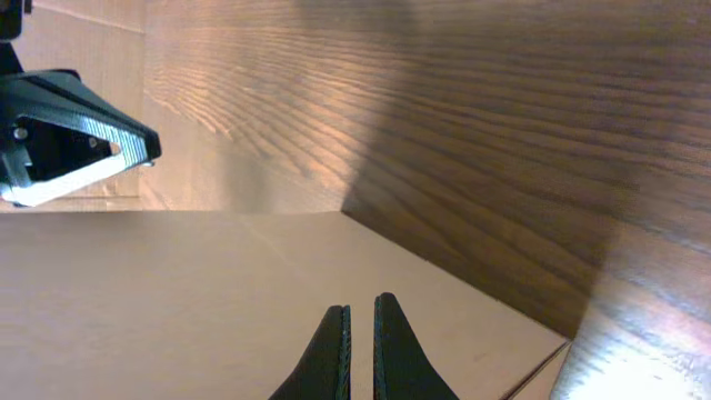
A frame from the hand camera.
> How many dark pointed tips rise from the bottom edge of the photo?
There are two dark pointed tips.
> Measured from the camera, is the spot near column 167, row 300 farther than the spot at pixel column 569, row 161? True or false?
False.
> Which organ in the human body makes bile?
The liver
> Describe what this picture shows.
A dark gripper points toward a plain tan, cardboard-like surface on a brown wood-grain surface, with a dark, shiny object with an opening in it at the left.
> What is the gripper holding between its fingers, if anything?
Nothing
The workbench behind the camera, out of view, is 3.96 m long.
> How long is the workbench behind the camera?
The workbench is 3.96 m long.
